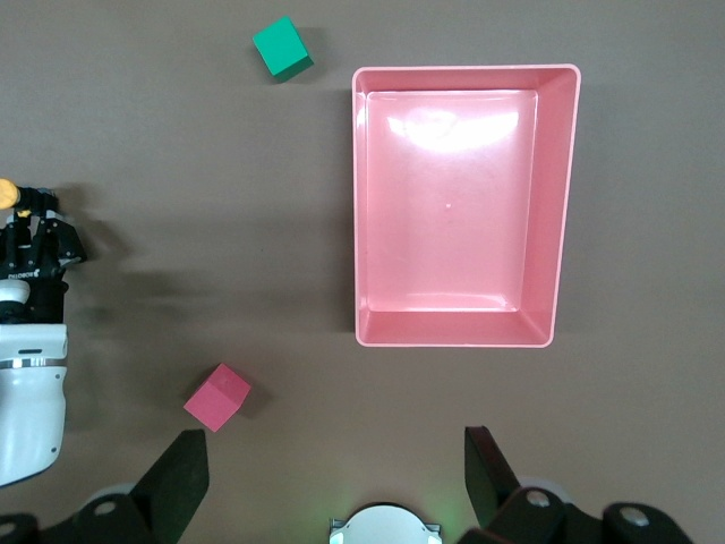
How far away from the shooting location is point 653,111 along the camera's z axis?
55.1cm

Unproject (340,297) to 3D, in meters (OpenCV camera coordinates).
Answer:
(-0.036, 0.034, 0.636)

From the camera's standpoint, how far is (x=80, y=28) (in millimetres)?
557

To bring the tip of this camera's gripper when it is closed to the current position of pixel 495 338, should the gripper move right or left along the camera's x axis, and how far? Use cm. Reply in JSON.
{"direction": "right", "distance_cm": 17.6}

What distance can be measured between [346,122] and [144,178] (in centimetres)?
29.0

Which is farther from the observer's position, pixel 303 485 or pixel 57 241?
pixel 303 485

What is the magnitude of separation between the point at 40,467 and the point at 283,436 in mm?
326

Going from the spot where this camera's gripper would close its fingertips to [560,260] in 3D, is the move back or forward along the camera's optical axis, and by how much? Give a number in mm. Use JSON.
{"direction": "forward", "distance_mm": 345}

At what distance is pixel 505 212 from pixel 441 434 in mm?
356

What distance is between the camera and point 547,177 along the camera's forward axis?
0.534 meters

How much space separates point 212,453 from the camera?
2.355 ft

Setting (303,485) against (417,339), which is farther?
(303,485)

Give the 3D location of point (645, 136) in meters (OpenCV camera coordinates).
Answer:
(0.361, -0.177, 0.559)

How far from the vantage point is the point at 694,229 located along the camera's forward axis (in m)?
0.587

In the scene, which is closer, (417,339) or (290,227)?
(417,339)

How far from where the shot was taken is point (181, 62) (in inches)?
22.13

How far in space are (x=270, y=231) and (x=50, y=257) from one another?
0.869 feet

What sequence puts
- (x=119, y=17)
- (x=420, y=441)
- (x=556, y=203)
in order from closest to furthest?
1. (x=556, y=203)
2. (x=119, y=17)
3. (x=420, y=441)

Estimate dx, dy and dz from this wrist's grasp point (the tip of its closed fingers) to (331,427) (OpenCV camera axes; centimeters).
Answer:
(-4.3, 18.5, 53.0)

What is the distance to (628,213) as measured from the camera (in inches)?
23.06

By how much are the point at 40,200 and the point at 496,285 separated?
61.4 cm

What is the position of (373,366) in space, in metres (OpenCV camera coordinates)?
(0.012, 0.140, 0.663)

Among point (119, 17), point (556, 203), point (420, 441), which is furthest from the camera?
point (420, 441)

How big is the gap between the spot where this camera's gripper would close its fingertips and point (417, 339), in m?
0.403

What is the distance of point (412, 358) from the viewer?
2.153ft

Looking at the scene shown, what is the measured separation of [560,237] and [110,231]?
604 mm

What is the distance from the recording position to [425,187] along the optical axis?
0.590 m
